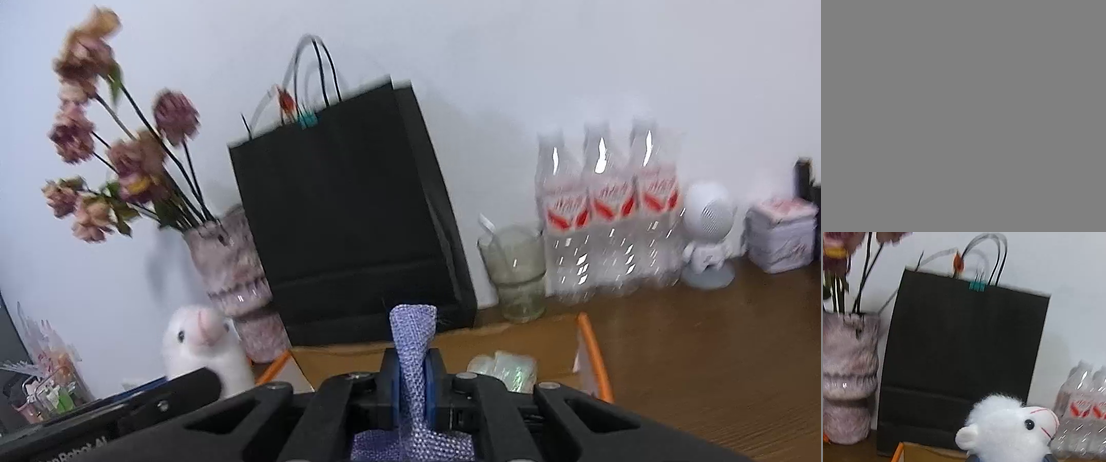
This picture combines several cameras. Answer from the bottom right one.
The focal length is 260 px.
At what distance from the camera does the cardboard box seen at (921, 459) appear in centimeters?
34.9 cm
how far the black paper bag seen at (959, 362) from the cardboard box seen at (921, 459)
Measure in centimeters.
16.5 cm
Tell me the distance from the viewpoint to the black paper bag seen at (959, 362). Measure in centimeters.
42.4 cm
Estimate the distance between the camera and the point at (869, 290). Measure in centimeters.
51.6 cm
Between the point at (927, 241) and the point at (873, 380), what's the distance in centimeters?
29.6 cm
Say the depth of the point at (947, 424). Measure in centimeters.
43.1 cm
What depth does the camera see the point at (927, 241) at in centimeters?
50.9 cm
